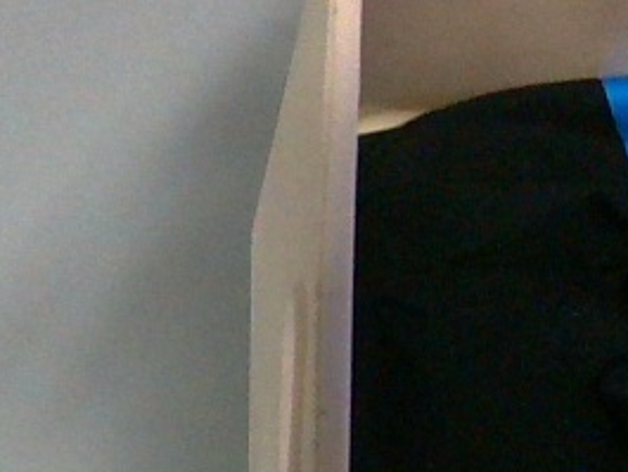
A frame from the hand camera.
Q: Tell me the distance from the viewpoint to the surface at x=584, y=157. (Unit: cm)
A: The depth is 29.4 centimetres.
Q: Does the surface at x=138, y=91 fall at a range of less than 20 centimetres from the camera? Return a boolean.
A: false
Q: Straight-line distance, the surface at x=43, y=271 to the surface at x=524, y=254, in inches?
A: Estimated: 7.1 inches.
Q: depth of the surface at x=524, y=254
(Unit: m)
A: Somewhere near 0.290 metres.
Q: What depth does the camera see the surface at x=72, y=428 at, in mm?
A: It's roughly 345 millimetres from the lens.
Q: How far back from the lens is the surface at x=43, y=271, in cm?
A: 36.1 centimetres, roughly.
